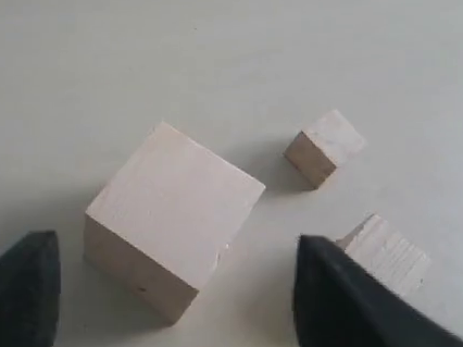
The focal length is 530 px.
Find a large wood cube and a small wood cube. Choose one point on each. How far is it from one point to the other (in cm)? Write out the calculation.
Large wood cube: pixel (171, 220), depth ≈ 30.6 cm
Small wood cube: pixel (324, 146), depth ≈ 40.2 cm
Offset across the image ≈ 12.0 cm
Depth offset = 40.2 − 30.6 = 9.6 cm
Straight-line distance = √(offset across the image² + depth offset²) = √(12.0² + 9.6²) = 15.4 cm
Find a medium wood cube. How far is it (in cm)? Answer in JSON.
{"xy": [386, 251], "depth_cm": 34.3}
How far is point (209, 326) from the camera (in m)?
0.356
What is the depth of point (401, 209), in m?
0.431
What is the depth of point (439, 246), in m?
0.419
